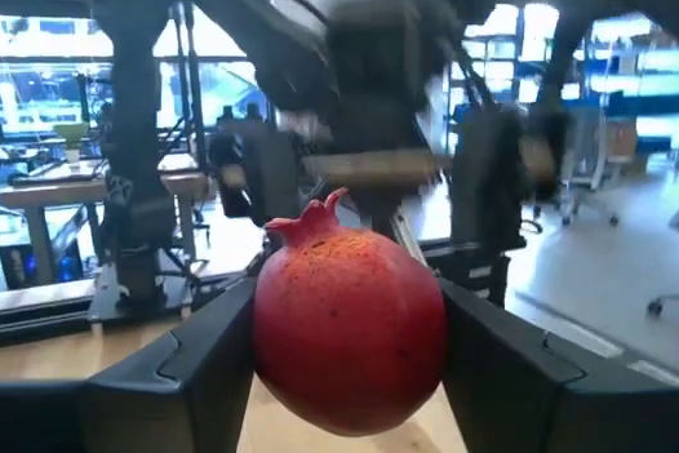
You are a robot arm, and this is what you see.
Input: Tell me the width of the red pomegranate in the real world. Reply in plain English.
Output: The red pomegranate has a width of 45mm.
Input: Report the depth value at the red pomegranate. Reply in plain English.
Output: The camera depth at the red pomegranate is 82mm.
